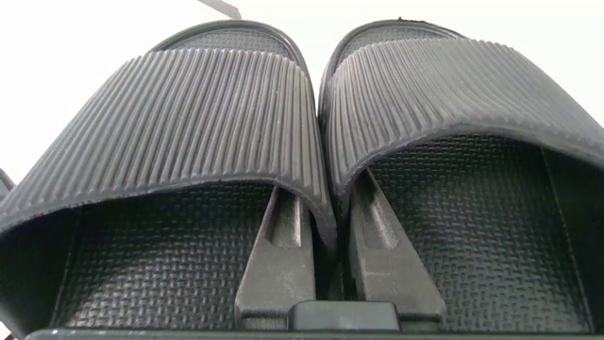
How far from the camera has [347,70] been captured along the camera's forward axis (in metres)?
0.102

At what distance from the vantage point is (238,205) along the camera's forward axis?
97 mm

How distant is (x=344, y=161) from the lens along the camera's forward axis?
0.073m

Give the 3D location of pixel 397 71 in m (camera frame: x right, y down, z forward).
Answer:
(0.029, -0.029, 0.091)

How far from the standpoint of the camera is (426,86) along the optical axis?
0.080m

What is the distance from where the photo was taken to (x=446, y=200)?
10.0 cm

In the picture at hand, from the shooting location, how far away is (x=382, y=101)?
81 millimetres

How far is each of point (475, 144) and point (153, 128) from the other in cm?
10.2

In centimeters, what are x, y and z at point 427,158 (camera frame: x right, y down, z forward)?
(4.4, -0.4, 10.5)

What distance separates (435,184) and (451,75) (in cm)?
3.7

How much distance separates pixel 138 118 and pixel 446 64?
8.2 cm

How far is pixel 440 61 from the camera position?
0.088 meters

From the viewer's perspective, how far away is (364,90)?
89 mm

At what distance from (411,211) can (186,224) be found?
7.0cm

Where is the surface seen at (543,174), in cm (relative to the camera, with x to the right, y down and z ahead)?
(8.4, 0.2, 10.5)

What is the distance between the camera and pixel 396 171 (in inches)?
4.06
